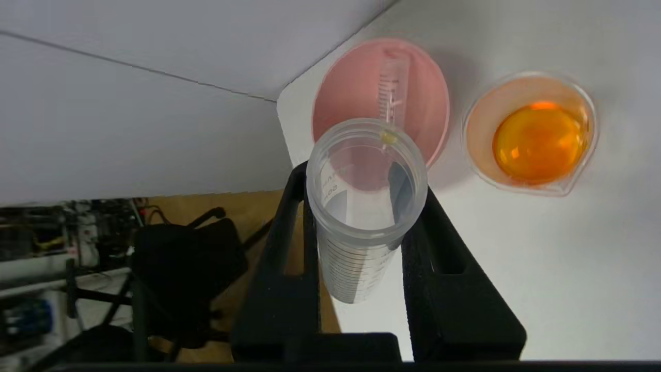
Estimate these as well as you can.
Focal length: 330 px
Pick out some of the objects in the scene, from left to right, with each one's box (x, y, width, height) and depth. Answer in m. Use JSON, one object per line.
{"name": "black office chair", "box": [29, 208, 243, 164], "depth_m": 1.004}
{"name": "pink bowl", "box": [312, 39, 137, 129], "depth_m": 0.373}
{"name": "clear graduated tube", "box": [378, 51, 33, 80], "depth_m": 0.326}
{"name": "glass beaker", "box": [462, 72, 136, 124], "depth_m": 0.294}

